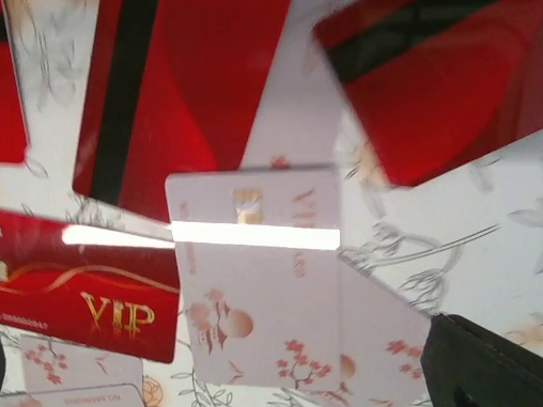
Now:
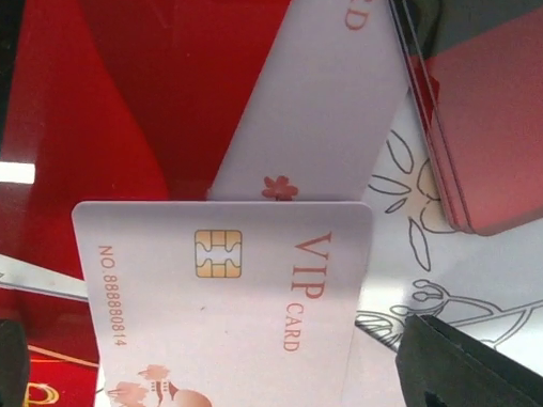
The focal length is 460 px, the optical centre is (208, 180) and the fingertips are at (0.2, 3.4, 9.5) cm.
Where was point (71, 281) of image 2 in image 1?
[162, 229]
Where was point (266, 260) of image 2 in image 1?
[277, 209]
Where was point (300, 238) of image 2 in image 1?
[295, 193]
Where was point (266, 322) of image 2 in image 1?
[281, 254]
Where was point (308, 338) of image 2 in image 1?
[309, 266]
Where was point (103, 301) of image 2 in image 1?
[182, 242]
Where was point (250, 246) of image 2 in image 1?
[266, 199]
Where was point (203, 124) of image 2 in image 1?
[234, 126]
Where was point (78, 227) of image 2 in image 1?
[168, 191]
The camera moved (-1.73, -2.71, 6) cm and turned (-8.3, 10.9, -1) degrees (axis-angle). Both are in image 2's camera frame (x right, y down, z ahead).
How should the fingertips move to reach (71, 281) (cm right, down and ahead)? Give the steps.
Same point in image 1: (162, 229)
Lens distortion: small
With the camera's turn undone = (162, 229) rotated by (8.3, -10.9, 1) degrees = (71, 161)
Disparity in y = 161 - 281 = -120 px
Pixels from centre = 161 - 180 = -19 px
Depth = (focal length · move down - pixels from centre · move ahead) / disparity = (460 · (-2.71) - (-19) · 6) / (-120) = (-1246.6 - (-114)) / (-120) = -1132.6 / (-120) = 9.4 cm
Right of the camera = (x - centre x) · depth / focal length = (71 - 208) · 9.4 / 460 = -2.8 cm
Down from the camera = (y - centre y) · depth / focal length = (281 - 180) · 9.4 / 460 = 2.1 cm
From the fingertips = (right, down, depth) - fingertips = (-2.8, 2.1, 9.4) - (0.2, 3.4, 9.5) = (-3.0, -1.3, -0.1) cm
Between the fingers? maybe
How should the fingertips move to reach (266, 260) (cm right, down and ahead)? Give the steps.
Same point in image 1: (277, 209)
Lens distortion: small
With the camera's turn undone = (277, 209) rotated by (8.3, -10.9, 1) degrees = (189, 143)
Disparity in y = 143 - 260 = -117 px
Pixels from centre = 143 - 180 = -37 px
Depth = (focal length · move down - pixels from centre · move ahead) / disparity = (460 · (-2.71) - (-37) · 6) / (-117) = (-1246.6 - (-222)) / (-117) = -1024.6 / (-117) = 8.8 cm
Right of the camera = (x - centre x) · depth / focal length = (266 - 208) · 8.8 / 460 = 1.1 cm
Down from the camera = (y - centre y) · depth / focal length = (260 - 180) · 8.8 / 460 = 1.5 cm
From the fingertips = (right, down, depth) - fingertips = (1.1, 1.5, 8.8) - (0.2, 3.4, 9.5) = (0.9, -1.9, -0.7) cm
Between the fingers? no
